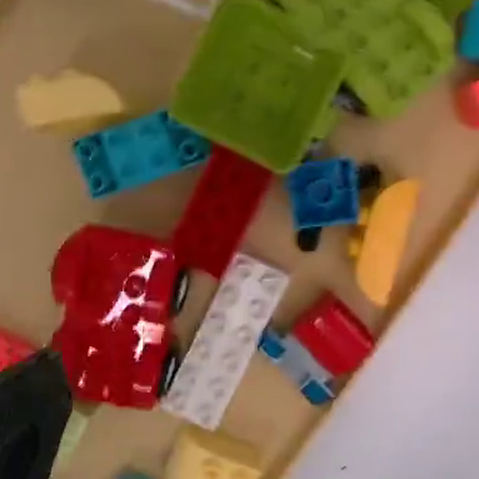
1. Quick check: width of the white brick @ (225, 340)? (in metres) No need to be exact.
Close to 0.03m.
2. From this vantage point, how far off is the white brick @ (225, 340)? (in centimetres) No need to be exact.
Roughly 26cm from the viewpoint.
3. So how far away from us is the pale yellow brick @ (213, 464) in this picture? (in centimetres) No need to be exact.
26cm, roughly.
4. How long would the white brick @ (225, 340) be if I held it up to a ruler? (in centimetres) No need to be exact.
Around 10cm, longest side.
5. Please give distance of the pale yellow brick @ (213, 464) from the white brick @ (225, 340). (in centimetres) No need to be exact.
roughly 7cm
